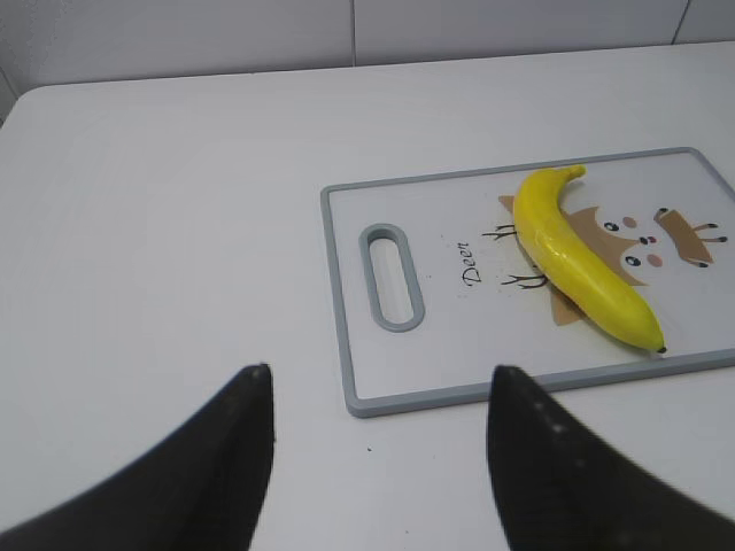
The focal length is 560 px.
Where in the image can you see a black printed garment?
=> I can't tell, because I don't see any black printed garment.
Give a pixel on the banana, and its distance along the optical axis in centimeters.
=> x=579, y=260, 41.5 centimeters
